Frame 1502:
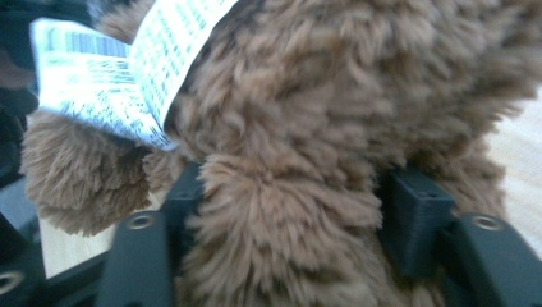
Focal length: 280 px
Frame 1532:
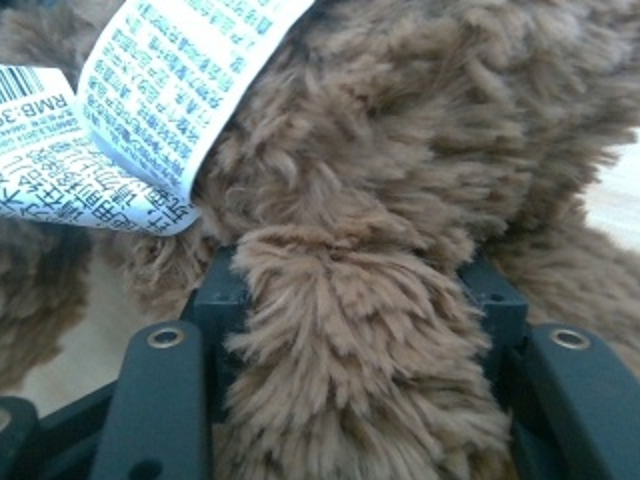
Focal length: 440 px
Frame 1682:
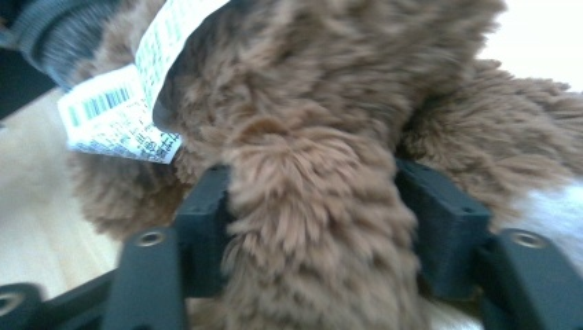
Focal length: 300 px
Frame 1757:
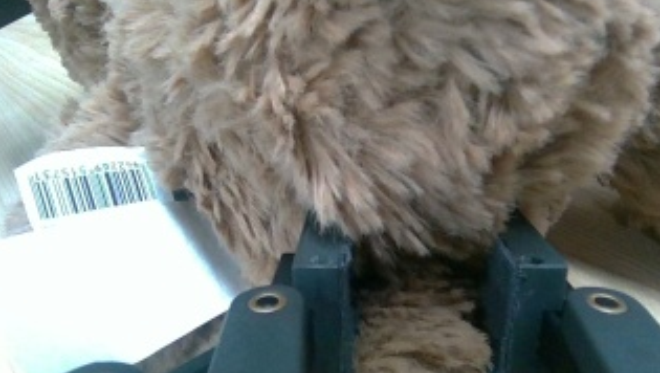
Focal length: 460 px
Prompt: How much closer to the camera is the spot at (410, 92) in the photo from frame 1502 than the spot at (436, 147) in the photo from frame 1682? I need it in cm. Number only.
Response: 2.3

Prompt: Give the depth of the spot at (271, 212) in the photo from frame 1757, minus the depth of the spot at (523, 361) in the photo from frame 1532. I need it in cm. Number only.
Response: 2.0

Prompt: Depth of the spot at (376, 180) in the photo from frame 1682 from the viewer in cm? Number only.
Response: 7.8

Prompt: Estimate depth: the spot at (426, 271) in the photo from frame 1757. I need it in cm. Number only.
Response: 8.6

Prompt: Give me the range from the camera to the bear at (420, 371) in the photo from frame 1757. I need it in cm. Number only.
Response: 7.3

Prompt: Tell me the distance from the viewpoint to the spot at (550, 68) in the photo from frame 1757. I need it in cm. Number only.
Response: 6.9

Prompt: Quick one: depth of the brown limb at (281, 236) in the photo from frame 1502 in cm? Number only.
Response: 7.0

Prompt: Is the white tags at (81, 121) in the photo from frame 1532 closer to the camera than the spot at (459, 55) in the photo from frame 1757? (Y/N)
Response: N

